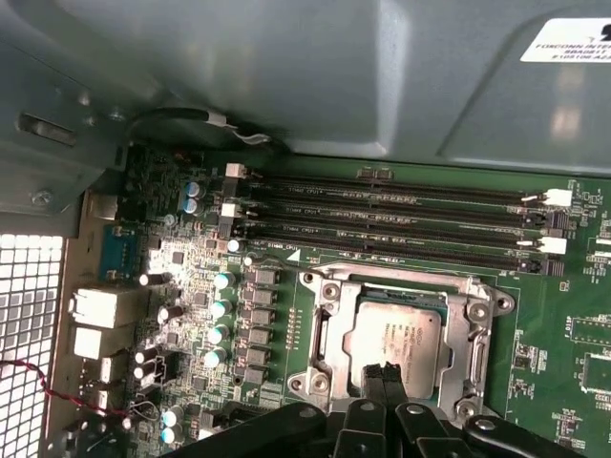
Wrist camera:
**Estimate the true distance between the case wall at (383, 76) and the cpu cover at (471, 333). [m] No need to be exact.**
0.13 m.

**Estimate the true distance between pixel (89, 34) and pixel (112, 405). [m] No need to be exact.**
0.18 m.

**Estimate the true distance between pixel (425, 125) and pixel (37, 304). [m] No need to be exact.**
0.19 m.

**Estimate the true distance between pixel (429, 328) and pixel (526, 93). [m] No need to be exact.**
0.11 m.

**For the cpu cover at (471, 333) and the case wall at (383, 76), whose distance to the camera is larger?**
The cpu cover.

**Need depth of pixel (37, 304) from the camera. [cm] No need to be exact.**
17 cm.

